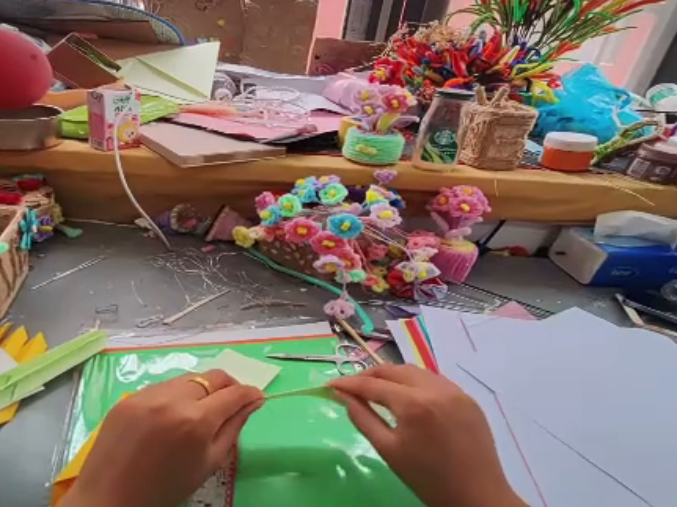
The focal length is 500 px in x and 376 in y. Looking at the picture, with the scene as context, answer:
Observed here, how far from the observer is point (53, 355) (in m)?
0.367

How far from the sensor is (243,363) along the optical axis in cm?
41.2

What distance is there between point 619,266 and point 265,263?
1.395 ft

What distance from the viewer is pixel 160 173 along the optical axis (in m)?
0.536

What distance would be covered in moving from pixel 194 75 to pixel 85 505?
80.4 cm

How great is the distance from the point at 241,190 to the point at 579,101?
547 mm

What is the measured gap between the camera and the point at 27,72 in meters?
0.479

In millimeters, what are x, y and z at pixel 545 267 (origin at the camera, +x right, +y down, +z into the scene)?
(275, 20, 705)

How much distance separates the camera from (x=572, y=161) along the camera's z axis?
653 mm

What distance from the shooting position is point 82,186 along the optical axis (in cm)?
57.1

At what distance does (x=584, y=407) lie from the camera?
17.14 inches

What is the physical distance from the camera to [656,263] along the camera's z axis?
0.645 metres

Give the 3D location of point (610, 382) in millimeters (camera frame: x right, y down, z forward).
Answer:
(228, 141, 470)

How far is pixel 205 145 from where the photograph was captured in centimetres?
54.4

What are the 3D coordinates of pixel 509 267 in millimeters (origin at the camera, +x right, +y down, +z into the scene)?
(222, 20, 686)
